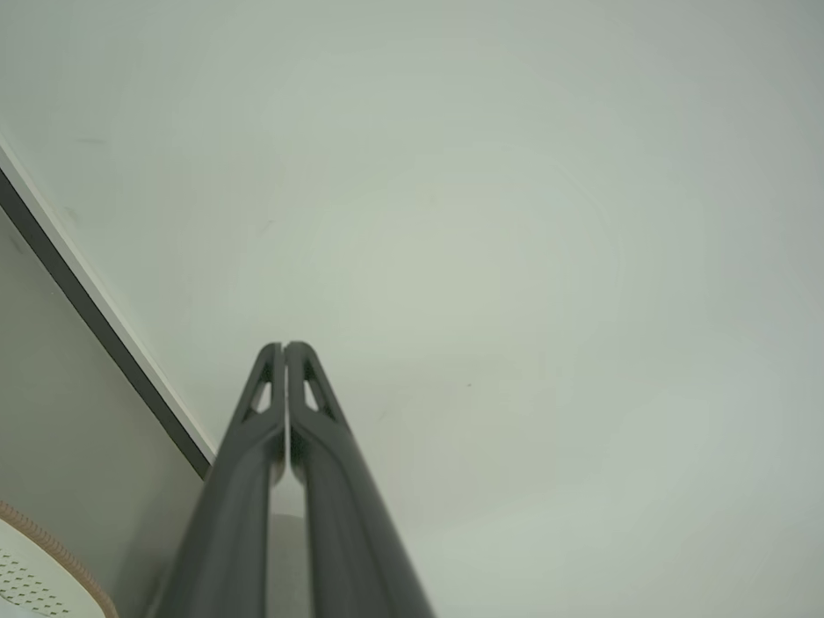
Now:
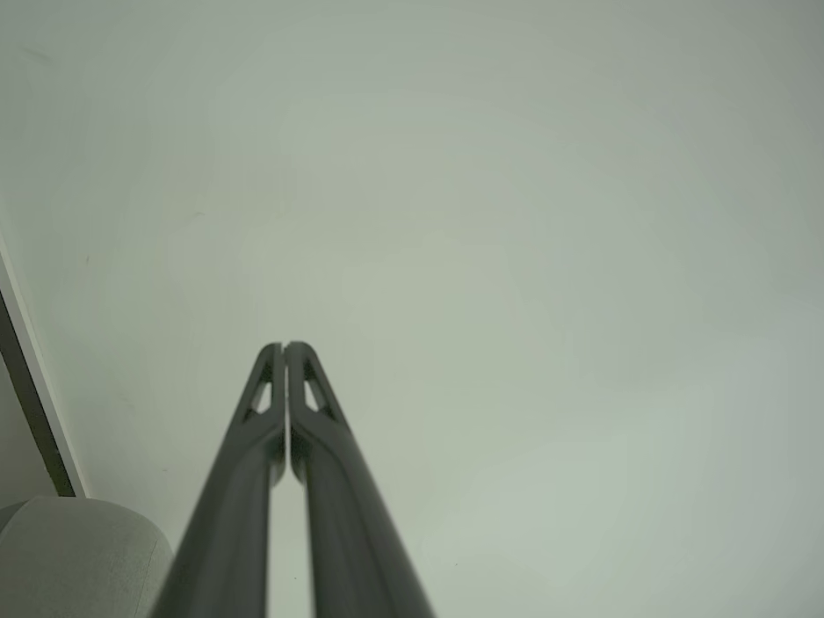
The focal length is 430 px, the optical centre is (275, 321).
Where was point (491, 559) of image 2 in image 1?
[712, 485]
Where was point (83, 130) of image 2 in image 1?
[146, 187]
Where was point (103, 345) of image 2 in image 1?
[226, 372]
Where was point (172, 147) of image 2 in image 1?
[224, 169]
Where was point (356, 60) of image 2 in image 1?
[366, 9]
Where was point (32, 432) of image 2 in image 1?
[192, 467]
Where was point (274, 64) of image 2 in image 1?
[289, 51]
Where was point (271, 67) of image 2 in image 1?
[287, 55]
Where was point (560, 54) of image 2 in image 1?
out of view
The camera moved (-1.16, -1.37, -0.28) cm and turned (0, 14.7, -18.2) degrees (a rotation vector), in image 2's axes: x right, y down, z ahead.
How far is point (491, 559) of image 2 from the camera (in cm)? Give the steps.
Same point in image 1: (712, 485)
Lens distortion: too large to triangulate
Depth ≈ 100.2 cm
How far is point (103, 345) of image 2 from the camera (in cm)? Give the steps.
Same point in image 1: (226, 372)
Lens distortion: small
Corrected for the turn = (226, 372) rotated by (0, -14.7, 18.2) degrees = (95, 338)
Disparity in x = 95 - 103 = -8 px, too small to triangulate
Depth ≈ 74.6 cm
